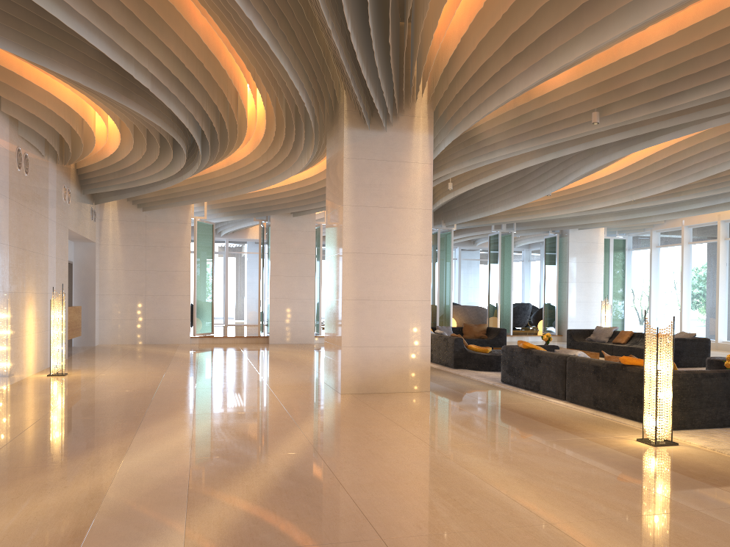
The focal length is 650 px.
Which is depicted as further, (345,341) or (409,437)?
(345,341)

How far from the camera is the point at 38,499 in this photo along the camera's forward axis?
4.01m

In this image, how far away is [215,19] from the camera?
648cm

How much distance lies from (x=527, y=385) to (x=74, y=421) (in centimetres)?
569

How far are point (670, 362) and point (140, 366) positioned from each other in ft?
30.3

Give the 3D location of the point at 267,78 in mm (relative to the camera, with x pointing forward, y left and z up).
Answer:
(7554, 1097, 2202)

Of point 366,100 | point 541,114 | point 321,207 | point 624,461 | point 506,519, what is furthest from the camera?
point 321,207

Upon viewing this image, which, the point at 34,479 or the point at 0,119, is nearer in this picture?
the point at 34,479

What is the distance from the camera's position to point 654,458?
5140 mm

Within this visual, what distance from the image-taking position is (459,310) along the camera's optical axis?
22461 millimetres

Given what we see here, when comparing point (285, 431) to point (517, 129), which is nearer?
point (285, 431)

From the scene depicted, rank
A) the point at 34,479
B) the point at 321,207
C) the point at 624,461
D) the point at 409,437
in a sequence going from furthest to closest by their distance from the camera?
the point at 321,207, the point at 409,437, the point at 624,461, the point at 34,479

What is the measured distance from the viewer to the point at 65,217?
42.6 ft

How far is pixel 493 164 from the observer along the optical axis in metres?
11.8

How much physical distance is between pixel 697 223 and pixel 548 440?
1492 centimetres

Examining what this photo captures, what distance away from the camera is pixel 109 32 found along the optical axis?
6011mm

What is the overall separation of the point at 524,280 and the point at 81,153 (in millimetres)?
19697

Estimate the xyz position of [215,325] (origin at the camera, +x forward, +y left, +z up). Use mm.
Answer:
(24676, 5649, -1976)

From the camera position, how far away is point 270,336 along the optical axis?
704 inches

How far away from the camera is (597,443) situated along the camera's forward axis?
18.6ft

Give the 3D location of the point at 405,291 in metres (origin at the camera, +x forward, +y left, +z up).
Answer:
(8.82, -0.55, -0.24)

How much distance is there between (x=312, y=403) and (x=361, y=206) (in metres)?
2.68

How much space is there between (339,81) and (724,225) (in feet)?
43.1
